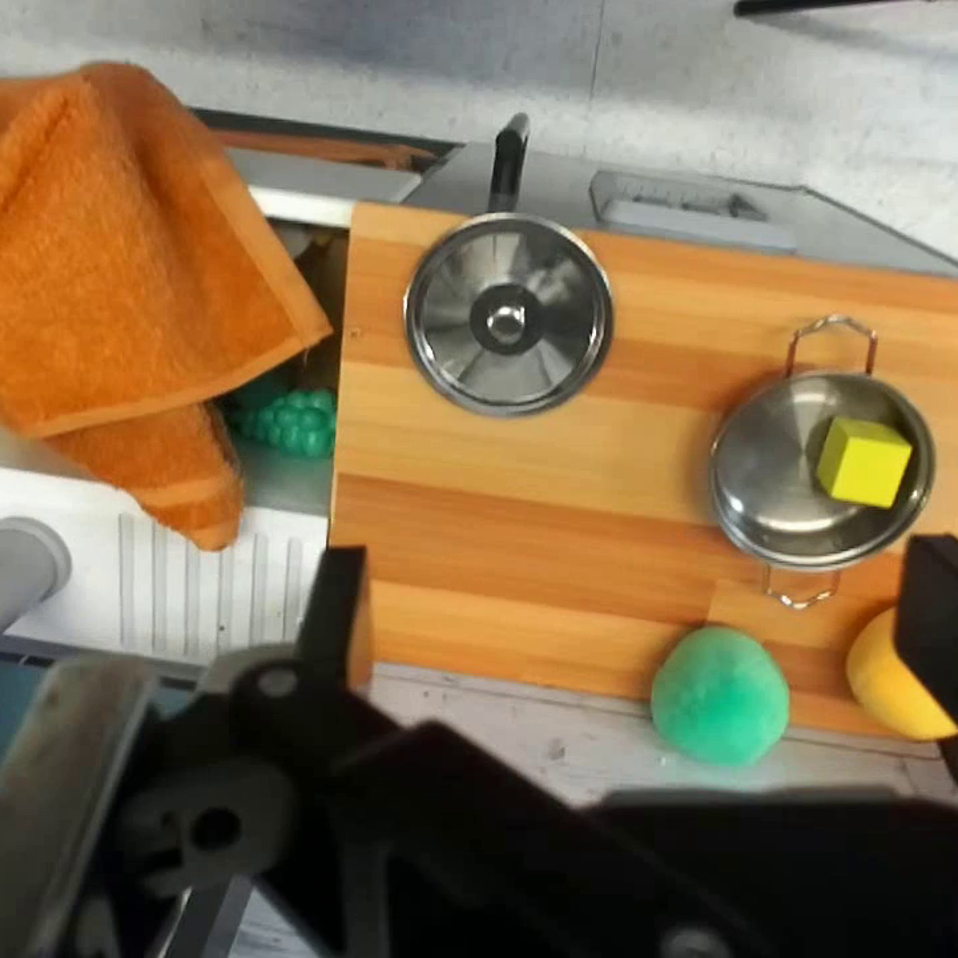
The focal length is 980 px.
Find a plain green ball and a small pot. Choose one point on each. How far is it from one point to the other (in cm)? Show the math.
Plain green ball: at (720, 695), depth ≈ 53.2 cm
Small pot: at (791, 507), depth ≈ 51.7 cm
Gap in the image plane ≈ 10.8 cm
Depth gap = 53.2 - 51.7 = 1.5 cm
Straight-line distance = √(gap in the image plane² + depth gap²) = √(10.8² + 1.5²) = 10.9 cm
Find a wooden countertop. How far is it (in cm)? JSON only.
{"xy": [512, 558], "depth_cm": 55.9}
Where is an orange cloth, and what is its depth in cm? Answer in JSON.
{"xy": [73, 268], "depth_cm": 44.1}
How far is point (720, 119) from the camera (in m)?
1.064
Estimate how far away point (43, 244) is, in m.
0.439
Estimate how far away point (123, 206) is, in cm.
44.3
